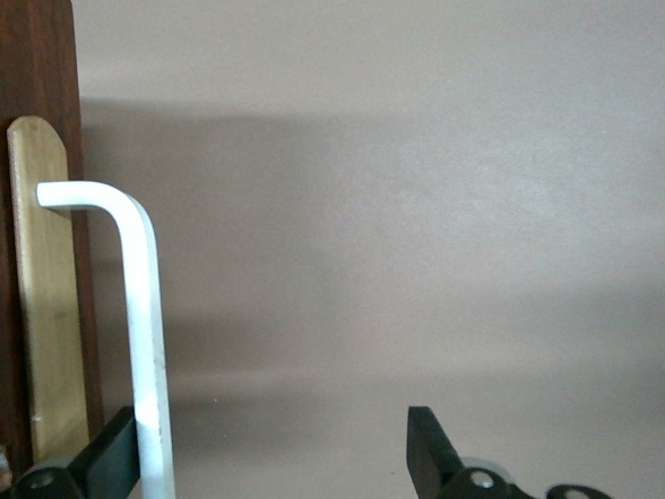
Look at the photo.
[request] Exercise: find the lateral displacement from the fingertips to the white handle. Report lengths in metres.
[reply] 0.070 m to the left
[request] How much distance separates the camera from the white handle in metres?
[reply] 0.139 m
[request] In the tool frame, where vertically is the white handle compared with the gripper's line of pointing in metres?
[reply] 0.088 m up
